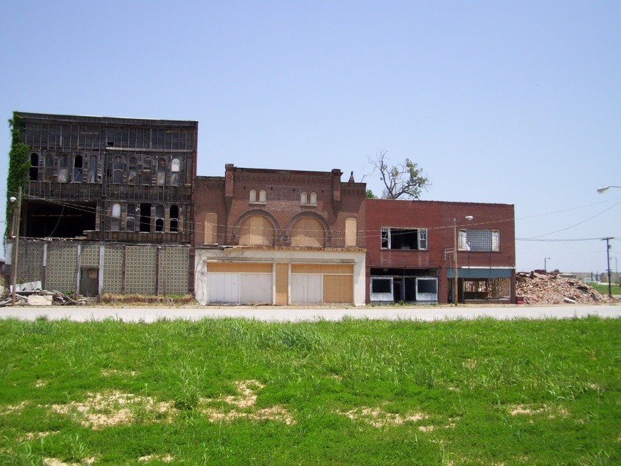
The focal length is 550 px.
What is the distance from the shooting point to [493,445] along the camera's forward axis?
902 cm

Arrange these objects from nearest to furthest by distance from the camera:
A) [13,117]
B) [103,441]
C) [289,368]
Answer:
[103,441]
[289,368]
[13,117]

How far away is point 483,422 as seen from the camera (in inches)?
392

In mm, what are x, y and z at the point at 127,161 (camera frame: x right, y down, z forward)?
(-14369, -5627, 43163)

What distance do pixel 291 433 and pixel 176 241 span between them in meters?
35.0

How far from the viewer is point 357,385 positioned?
11783 millimetres

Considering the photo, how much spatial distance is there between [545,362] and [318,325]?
28.6 feet

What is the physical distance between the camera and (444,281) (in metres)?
46.8

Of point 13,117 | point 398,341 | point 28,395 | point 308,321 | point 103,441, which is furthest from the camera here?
point 13,117

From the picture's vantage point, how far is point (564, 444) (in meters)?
8.98

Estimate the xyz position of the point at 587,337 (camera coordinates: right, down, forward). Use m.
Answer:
(8.84, 3.33, 17.82)

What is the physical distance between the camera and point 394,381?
12090mm

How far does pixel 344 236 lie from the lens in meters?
45.1

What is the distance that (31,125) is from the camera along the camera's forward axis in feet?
139

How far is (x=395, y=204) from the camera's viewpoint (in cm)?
4639

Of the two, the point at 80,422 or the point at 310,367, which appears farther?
the point at 310,367

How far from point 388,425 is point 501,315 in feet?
71.4

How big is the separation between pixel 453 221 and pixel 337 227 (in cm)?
1018

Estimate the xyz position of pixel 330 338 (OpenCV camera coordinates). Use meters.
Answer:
(0.60, 3.14, 16.55)

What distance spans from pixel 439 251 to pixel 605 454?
127ft

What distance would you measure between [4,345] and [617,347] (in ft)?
56.2
